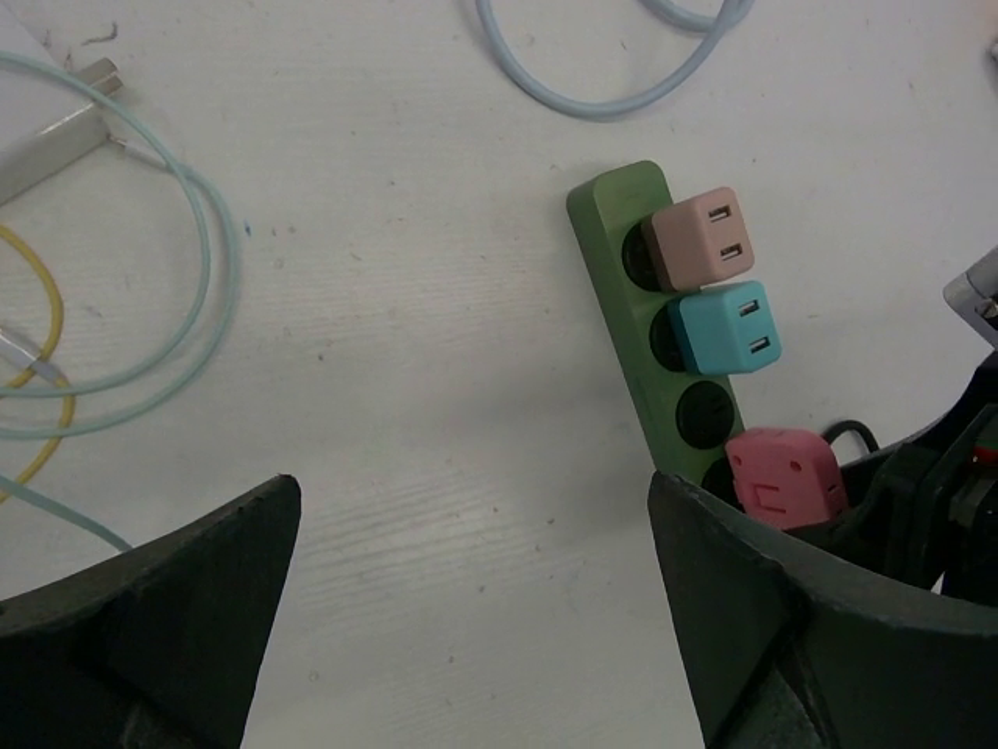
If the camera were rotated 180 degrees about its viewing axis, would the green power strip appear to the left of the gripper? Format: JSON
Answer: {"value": "yes"}
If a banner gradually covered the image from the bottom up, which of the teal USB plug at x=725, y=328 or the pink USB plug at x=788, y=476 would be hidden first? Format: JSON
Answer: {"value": "the pink USB plug"}
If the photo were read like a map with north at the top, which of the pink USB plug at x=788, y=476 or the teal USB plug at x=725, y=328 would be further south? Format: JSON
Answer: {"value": "the pink USB plug"}
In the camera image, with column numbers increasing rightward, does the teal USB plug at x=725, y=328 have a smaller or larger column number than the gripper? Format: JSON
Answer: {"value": "larger"}
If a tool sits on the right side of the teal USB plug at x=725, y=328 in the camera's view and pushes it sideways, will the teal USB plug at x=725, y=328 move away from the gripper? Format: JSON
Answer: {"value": "no"}
